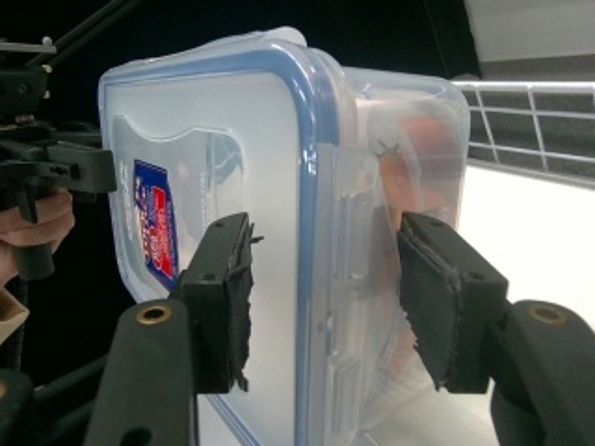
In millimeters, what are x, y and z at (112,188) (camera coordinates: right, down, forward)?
(-103, -19, 223)

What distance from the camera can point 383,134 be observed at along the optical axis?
0.309 ft

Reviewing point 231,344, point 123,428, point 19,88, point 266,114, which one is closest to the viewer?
point 123,428

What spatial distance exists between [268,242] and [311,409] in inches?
1.62

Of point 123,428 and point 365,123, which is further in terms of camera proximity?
point 365,123

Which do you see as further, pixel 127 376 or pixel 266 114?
pixel 266 114

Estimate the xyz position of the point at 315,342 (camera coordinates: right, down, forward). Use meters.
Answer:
(0.004, 0.028, 0.093)

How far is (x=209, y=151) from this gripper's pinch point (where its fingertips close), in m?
0.053

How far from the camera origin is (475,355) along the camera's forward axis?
2.87 inches

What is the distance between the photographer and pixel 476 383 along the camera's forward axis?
0.075 m

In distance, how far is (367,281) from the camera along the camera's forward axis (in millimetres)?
96

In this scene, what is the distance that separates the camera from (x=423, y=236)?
0.282ft

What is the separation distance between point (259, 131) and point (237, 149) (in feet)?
0.055

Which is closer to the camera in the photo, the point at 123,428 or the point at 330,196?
the point at 123,428

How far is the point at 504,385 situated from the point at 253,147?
7.3 cm

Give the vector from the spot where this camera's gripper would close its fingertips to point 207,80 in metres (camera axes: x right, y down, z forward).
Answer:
(-0.034, -0.049, 0.009)

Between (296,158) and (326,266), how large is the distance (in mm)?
24

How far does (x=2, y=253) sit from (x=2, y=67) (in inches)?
5.11

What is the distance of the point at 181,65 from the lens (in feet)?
0.462

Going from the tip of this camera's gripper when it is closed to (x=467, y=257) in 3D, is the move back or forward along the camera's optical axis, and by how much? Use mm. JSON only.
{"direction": "back", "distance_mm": 36}

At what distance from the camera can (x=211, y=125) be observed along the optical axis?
12.9 cm

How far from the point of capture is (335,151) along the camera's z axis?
0.082 meters

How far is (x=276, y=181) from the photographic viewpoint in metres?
0.095

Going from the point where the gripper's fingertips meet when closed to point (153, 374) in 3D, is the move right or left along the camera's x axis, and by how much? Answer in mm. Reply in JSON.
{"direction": "left", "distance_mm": 25}

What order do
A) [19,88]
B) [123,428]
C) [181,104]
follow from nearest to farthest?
[123,428] < [181,104] < [19,88]

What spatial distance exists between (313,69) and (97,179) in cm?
17.4

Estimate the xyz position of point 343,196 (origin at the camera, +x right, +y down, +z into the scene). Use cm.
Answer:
(1.0, -0.6, 8.6)
